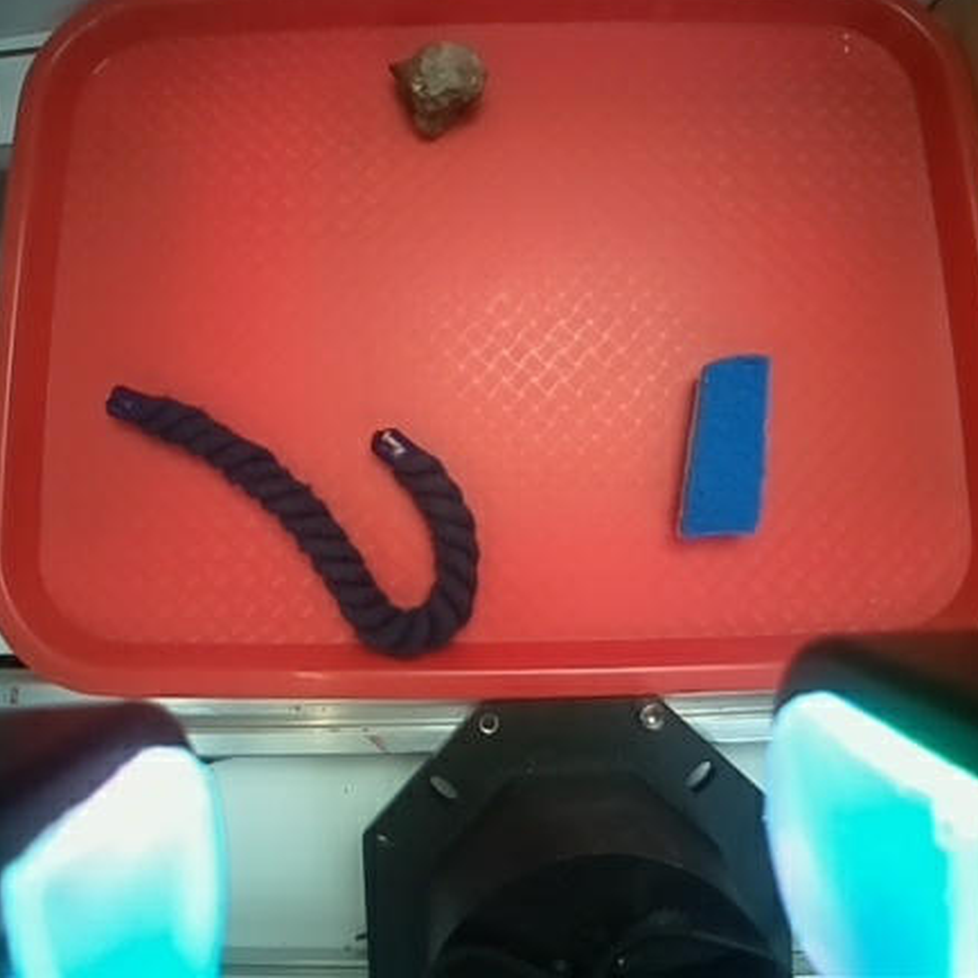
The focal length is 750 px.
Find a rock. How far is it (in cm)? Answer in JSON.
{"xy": [442, 89], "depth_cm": 29.2}
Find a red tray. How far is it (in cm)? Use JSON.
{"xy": [492, 573], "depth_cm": 28.9}
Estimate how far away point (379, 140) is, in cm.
31.4
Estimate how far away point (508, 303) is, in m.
0.30
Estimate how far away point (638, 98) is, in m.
0.32
